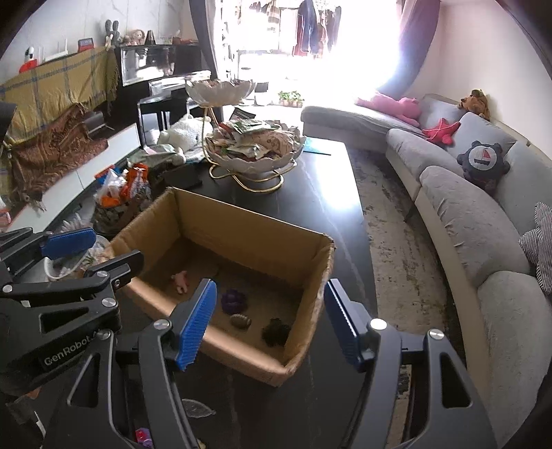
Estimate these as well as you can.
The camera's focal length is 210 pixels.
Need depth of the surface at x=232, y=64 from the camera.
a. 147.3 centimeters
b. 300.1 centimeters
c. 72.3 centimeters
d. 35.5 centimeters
b.

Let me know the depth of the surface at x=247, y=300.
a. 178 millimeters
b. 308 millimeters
b.

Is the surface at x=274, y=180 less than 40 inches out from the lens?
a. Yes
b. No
a.

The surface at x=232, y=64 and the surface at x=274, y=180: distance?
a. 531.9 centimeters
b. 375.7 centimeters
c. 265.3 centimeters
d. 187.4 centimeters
b.

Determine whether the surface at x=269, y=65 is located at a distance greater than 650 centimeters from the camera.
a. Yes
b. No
b.

